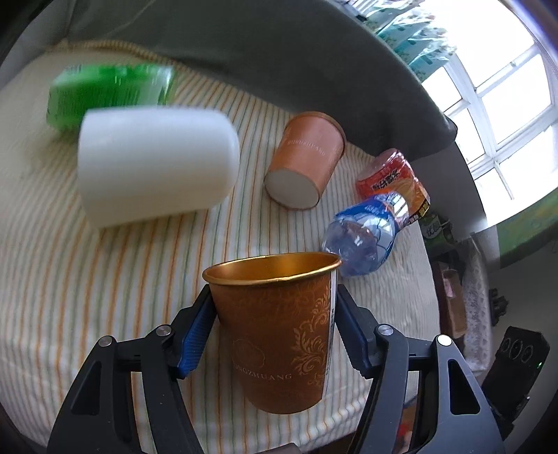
Prompt: Tell me how far into the scene the point seen at x=153, y=157 sits, measured from the camera. No need to be exact.
Response: 0.09 m.

Prompt: I'm trying to figure out if the point at x=315, y=90 or the brown cup seen at x=279, y=332 is closer to the camera. Which?
Response: The brown cup seen at x=279, y=332.

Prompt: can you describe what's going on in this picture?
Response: a black gripper is holding a brown patterned cup with a gold rim above a table with a striped cloth. other things are lying on the cloth, including a plastic bottle, a can, another brown cup and a white cylinder. there's a bright window off to the right.

Prompt: camera to the point at x=152, y=385 distance pls
No need to be exact.
Response: 0.05 m.

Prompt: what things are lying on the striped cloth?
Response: a white cylinder, a green object, a brown cup, a bottle, a red can

Prompt: Tell me if the point at x=149, y=239 is farther away than the point at x=420, y=115.
Response: No.

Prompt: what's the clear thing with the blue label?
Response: a plastic bottle

